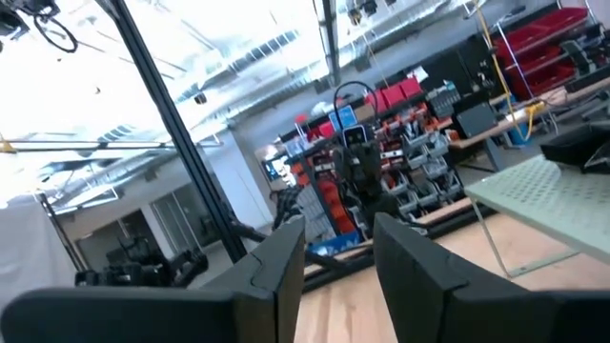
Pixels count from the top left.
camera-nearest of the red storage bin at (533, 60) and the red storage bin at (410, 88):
The red storage bin at (410, 88)
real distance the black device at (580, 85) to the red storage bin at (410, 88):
41.7in
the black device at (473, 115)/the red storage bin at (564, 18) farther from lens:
The red storage bin
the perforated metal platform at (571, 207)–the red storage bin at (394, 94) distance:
79.4in
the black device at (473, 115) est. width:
10.3in
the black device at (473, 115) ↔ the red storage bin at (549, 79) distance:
97.7in
